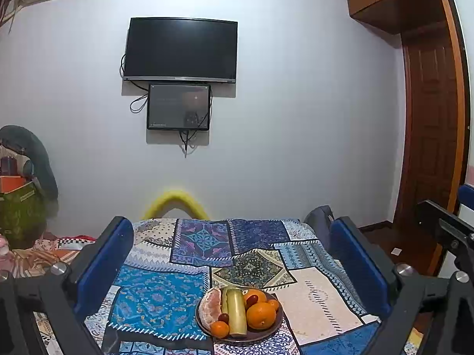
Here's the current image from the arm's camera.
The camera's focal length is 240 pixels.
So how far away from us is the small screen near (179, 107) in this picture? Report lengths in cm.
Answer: 143.3 centimetres.
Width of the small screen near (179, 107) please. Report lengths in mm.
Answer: 385 millimetres.
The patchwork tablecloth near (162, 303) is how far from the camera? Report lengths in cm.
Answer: 45.9 centimetres.
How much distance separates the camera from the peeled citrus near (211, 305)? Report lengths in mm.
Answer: 422 millimetres.
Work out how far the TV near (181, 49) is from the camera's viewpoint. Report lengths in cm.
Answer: 140.5 centimetres.
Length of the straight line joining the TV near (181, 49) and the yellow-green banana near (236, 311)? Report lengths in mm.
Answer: 1433 millimetres.
